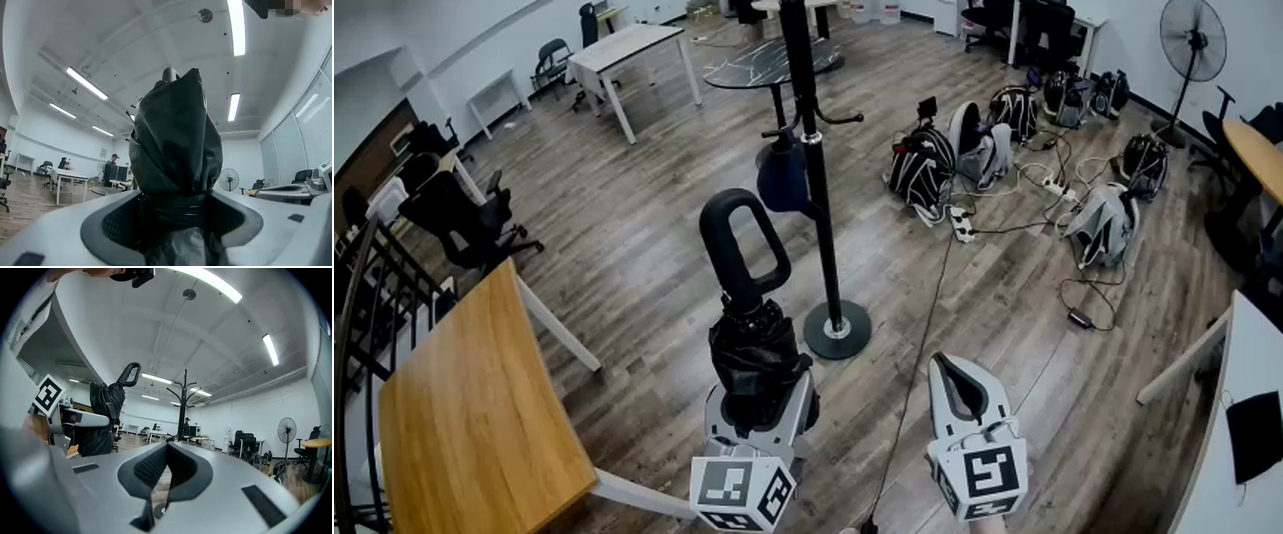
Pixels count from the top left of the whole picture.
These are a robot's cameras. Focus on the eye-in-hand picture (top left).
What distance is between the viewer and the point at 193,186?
8.2 centimetres

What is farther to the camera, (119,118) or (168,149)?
(119,118)

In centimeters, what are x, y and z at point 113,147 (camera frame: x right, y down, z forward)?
(-364.2, 97.9, 672.3)

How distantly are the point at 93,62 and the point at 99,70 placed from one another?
41.25 inches

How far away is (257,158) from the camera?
3.157m

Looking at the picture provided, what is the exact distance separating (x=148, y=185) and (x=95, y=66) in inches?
116.36

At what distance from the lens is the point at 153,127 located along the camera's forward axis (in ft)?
0.299

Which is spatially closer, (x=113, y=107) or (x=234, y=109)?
(x=234, y=109)

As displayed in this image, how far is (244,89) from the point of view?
9.125 ft

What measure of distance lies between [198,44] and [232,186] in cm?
473.5

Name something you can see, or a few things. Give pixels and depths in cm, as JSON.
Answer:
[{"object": "folded black umbrella", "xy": [178, 136], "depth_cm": 8.4}]

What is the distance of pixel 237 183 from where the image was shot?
3.110 meters

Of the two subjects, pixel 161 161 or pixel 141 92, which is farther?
pixel 141 92

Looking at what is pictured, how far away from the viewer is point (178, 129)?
8.4 centimetres

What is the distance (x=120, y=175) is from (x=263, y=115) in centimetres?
558.7

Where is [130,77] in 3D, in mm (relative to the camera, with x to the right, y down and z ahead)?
(-1180, -1812, 3138)

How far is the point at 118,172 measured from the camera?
10.715 feet

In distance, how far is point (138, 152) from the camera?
0.323 ft
